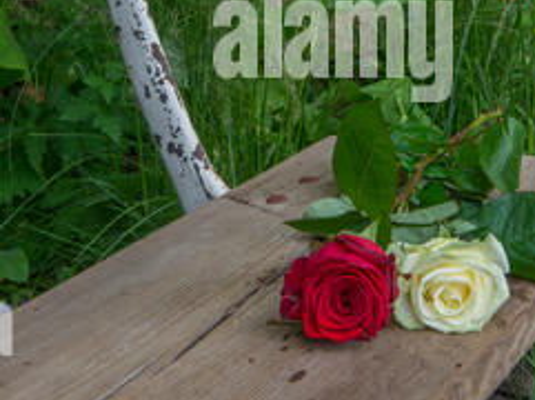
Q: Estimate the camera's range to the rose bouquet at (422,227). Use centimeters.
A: Roughly 105.7 cm.
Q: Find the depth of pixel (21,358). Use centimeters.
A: Roughly 94.4 cm.
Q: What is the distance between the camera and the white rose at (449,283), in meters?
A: Roughly 0.955 m.
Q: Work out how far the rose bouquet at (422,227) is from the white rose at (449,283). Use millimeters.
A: Roughly 106 mm.
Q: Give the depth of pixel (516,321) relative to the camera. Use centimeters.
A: Roughly 96.5 cm.
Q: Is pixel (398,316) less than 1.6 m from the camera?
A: Yep.
